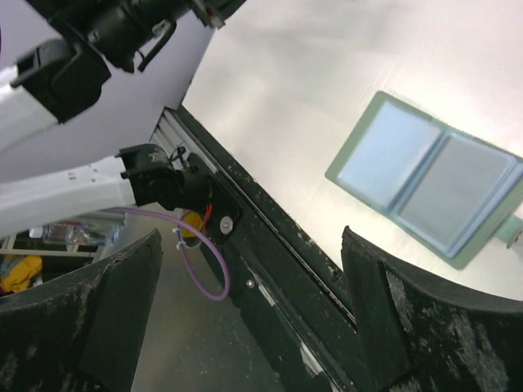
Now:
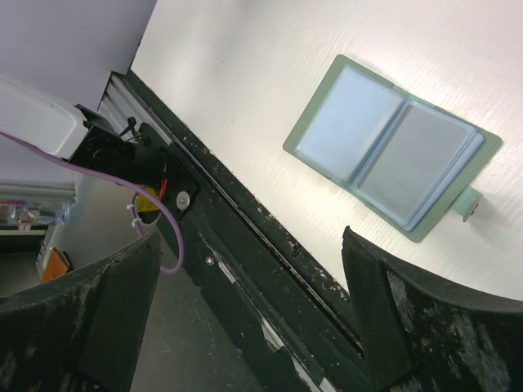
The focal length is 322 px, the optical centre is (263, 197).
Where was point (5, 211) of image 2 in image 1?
[64, 231]
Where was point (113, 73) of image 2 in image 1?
[165, 108]
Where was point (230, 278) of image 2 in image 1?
[269, 301]
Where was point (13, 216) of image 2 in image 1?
[70, 235]
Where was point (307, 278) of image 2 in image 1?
[346, 303]
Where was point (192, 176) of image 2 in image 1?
[235, 202]
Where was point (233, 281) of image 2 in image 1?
[273, 304]
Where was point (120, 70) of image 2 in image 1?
[172, 105]
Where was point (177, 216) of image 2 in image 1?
[220, 239]
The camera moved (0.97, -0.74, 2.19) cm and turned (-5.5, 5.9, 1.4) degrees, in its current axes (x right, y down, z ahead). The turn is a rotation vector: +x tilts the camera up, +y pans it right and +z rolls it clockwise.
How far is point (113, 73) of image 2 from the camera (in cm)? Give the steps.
In image 1: (165, 108)
Lens distortion: small
Without the rotation = (165, 108) rotated by (5.5, -5.9, -1.4) degrees = (121, 72)
Shift in x = 121 - 113 = 8 px, too small to triangulate
Depth by eye ~ 66.8 cm
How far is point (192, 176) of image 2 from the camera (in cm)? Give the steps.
In image 1: (235, 202)
Lens distortion: small
Without the rotation = (235, 202) rotated by (5.5, -5.9, -1.4) degrees = (201, 172)
Shift in x = 201 - 192 = 9 px, too small to triangulate
Depth by eye ~ 47.0 cm
